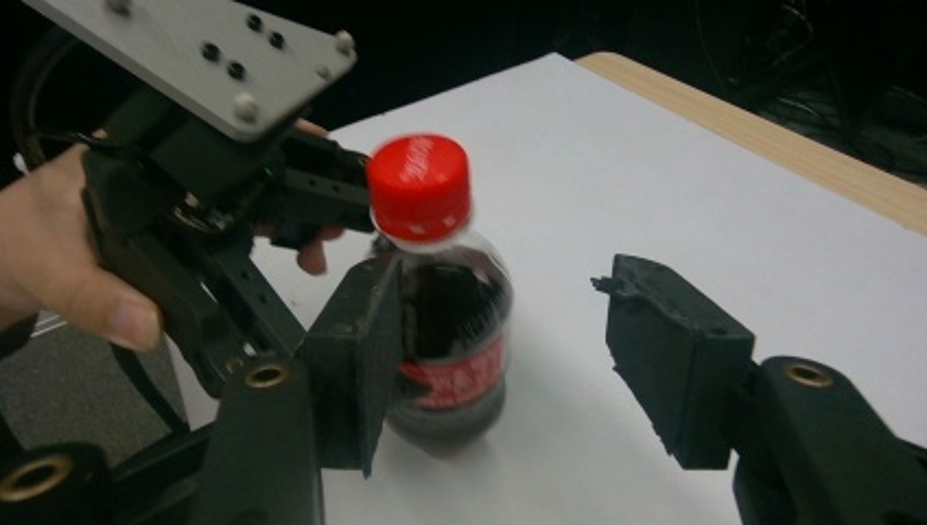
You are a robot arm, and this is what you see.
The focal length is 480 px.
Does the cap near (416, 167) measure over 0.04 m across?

nope

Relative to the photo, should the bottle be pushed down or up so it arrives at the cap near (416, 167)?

up

